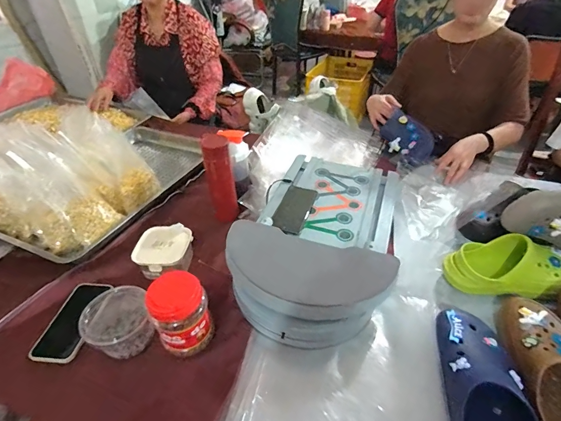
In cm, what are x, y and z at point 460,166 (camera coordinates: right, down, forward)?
(51.0, -12.5, 92.5)

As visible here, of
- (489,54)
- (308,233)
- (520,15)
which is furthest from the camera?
(520,15)

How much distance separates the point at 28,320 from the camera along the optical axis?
643mm

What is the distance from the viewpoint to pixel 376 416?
500 mm

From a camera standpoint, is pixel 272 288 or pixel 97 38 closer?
pixel 272 288

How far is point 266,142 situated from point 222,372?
639mm

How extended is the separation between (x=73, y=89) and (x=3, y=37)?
39.7cm

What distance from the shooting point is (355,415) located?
0.504m

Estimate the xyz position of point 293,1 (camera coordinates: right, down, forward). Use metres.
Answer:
(0.095, -1.479, 2.366)

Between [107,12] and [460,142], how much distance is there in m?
1.901

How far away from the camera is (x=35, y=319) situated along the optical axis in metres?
0.646

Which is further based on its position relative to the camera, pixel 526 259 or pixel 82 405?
pixel 526 259

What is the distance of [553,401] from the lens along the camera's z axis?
0.500 metres

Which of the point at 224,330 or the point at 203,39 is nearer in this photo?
the point at 224,330

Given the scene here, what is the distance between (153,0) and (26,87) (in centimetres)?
59.6

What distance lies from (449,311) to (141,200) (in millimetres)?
747

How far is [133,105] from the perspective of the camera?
4.331ft

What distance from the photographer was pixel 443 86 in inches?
44.61

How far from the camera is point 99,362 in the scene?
595 millimetres

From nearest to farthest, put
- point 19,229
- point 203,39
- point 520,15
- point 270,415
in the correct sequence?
1. point 270,415
2. point 19,229
3. point 203,39
4. point 520,15

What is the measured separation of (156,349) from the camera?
606 millimetres

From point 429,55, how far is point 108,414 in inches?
51.45

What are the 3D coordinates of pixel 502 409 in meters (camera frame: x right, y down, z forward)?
(0.327, 0.293, 0.479)
